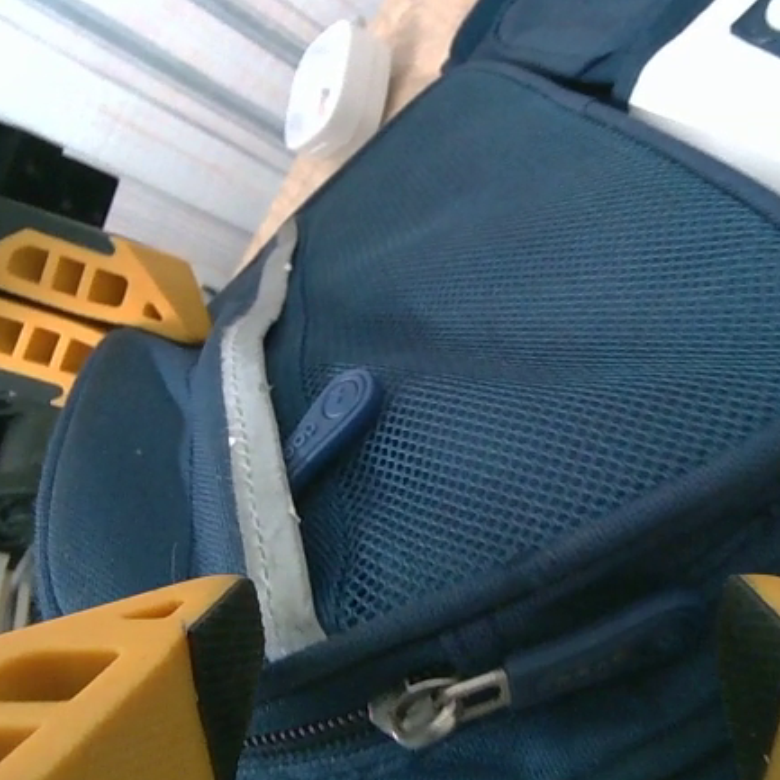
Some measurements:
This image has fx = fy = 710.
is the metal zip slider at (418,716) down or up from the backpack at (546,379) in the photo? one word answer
down
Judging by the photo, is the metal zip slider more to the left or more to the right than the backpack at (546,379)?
left
